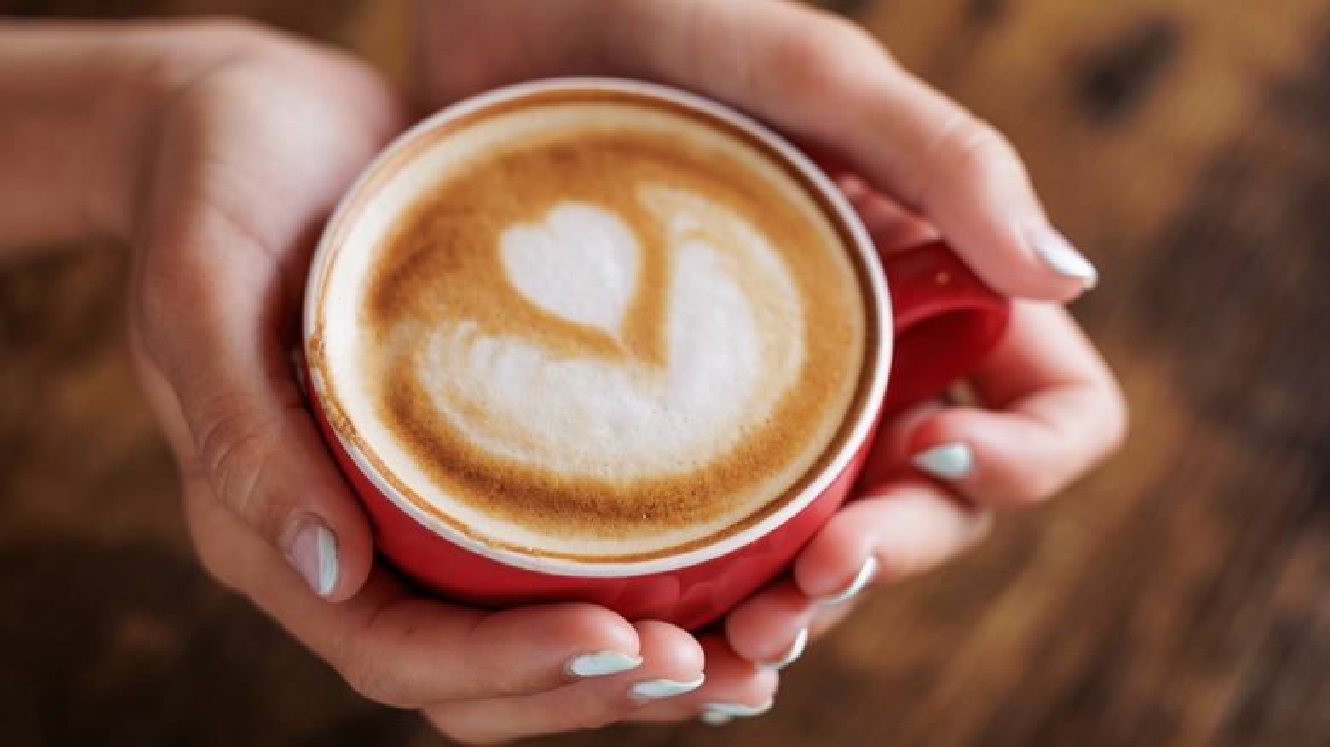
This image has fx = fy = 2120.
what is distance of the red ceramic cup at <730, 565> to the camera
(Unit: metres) Approximately 0.344 m.
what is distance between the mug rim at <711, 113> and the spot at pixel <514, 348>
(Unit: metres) I get 0.063 m.
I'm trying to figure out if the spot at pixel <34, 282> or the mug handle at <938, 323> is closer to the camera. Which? Closer: the mug handle at <938, 323>
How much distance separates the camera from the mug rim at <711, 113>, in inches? 15.2 in from the camera.
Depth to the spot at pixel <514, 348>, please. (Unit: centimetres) 35.3 cm, roughly.
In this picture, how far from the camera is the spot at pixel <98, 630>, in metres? It's about 0.457 m away.
